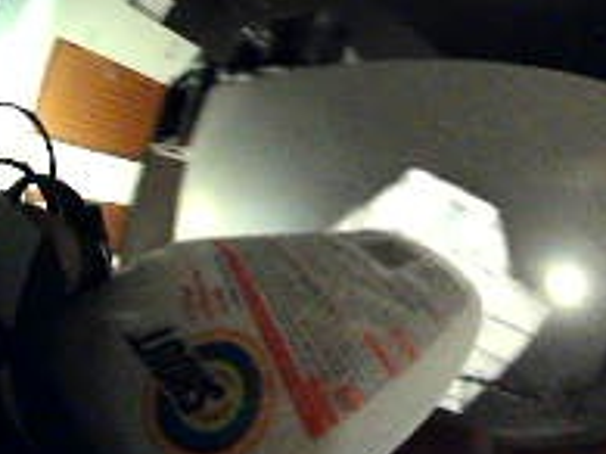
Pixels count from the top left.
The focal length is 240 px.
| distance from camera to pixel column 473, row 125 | 276 millimetres |
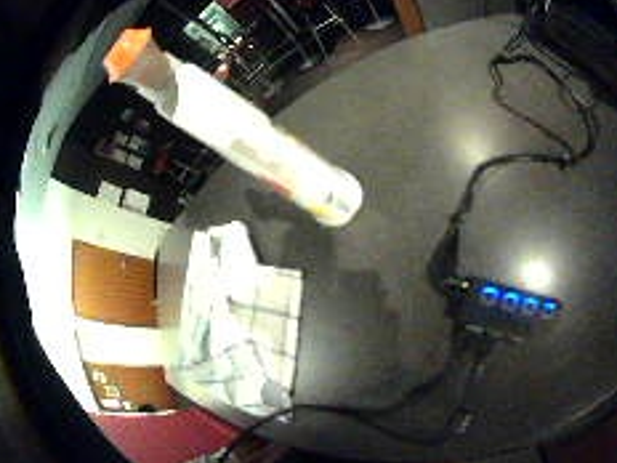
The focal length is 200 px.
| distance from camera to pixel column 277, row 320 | 290 millimetres |
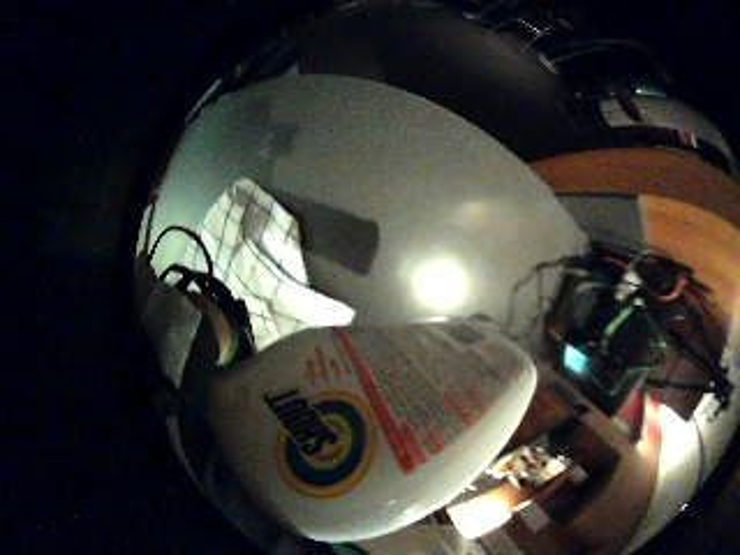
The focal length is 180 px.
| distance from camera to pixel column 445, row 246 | 323 millimetres |
